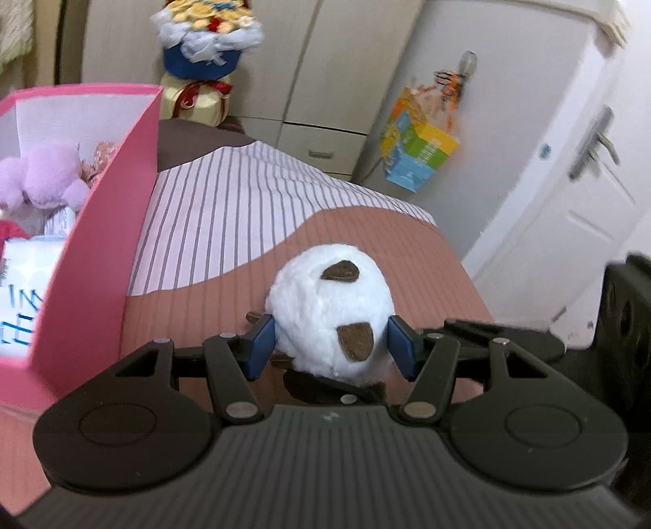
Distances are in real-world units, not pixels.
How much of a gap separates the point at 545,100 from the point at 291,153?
844mm

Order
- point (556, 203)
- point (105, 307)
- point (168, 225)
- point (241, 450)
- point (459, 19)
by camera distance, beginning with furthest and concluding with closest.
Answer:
point (459, 19), point (556, 203), point (168, 225), point (105, 307), point (241, 450)

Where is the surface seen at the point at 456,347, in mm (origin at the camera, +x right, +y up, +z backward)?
(43, -33, -93)

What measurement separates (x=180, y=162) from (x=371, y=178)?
2.991ft

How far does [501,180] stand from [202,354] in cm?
67.6

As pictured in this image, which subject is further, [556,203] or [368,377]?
[556,203]

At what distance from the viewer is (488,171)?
0.614 meters

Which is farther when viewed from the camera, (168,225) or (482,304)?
(482,304)

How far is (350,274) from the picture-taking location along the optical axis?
14.7cm

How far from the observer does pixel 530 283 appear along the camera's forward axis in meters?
0.854

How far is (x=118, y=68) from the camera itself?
60.0 centimetres

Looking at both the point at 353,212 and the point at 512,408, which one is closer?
the point at 512,408

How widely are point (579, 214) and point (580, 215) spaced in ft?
0.059

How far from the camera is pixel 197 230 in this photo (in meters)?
0.264

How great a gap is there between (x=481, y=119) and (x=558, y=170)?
227 millimetres

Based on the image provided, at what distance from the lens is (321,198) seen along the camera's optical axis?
37.9 centimetres

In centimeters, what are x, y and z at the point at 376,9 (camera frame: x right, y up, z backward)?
(15.5, 77.6, -73.9)

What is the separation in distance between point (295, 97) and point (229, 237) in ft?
2.614

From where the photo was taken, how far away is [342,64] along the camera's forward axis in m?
0.860

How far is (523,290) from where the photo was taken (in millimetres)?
875

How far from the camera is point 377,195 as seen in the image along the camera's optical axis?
0.473 metres

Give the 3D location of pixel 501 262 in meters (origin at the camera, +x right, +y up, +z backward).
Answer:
(0.469, -0.031, -0.731)

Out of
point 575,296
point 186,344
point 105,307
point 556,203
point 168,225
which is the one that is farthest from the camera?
point 575,296
